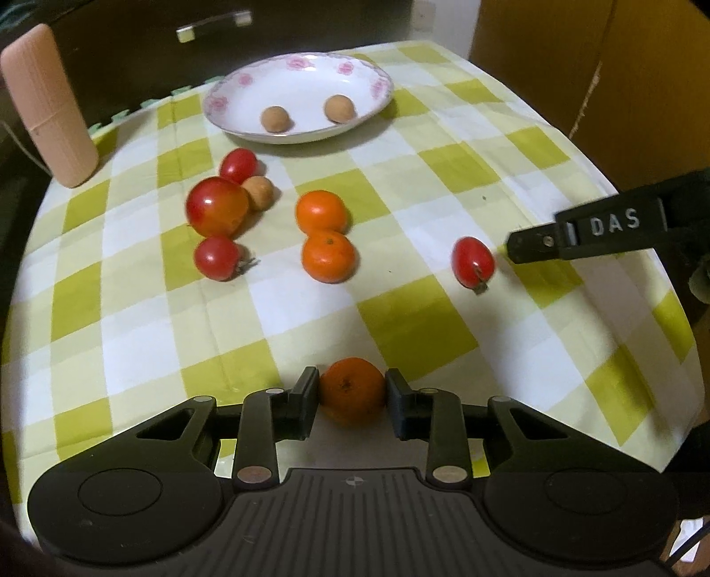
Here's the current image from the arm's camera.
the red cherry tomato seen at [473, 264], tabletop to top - 2.1 centimeters
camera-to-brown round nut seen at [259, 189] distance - 21.9 centimeters
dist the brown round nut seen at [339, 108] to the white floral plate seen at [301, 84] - 10.4 centimeters
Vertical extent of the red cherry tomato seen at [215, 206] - 3.7 centimeters
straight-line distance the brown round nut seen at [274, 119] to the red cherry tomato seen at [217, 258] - 15.0 centimeters
